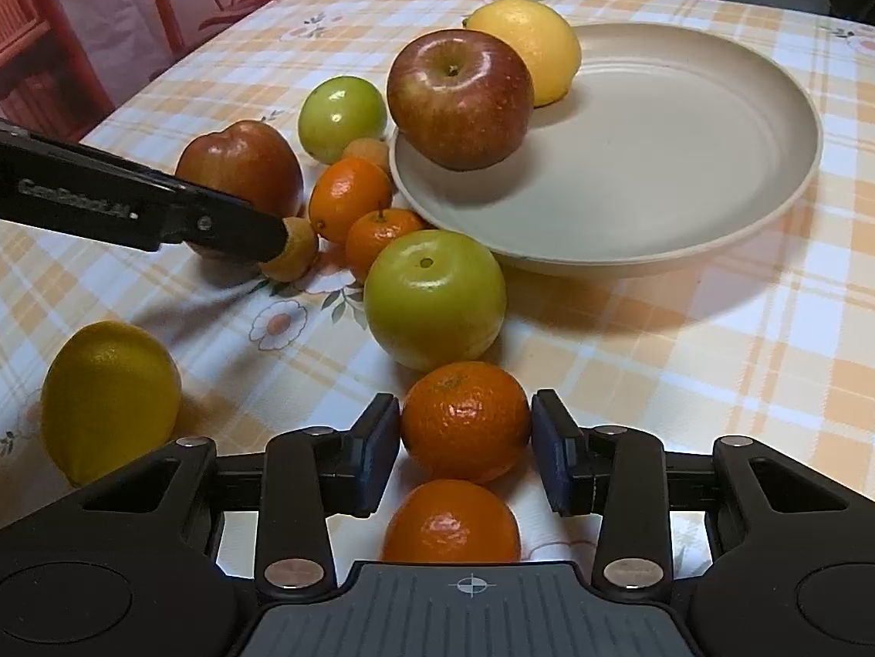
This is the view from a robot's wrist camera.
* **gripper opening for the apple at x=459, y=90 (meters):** 0.063
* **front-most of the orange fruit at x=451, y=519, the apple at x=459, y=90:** orange fruit
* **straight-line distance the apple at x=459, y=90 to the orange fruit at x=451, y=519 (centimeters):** 17.0
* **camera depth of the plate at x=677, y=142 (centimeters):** 25.3
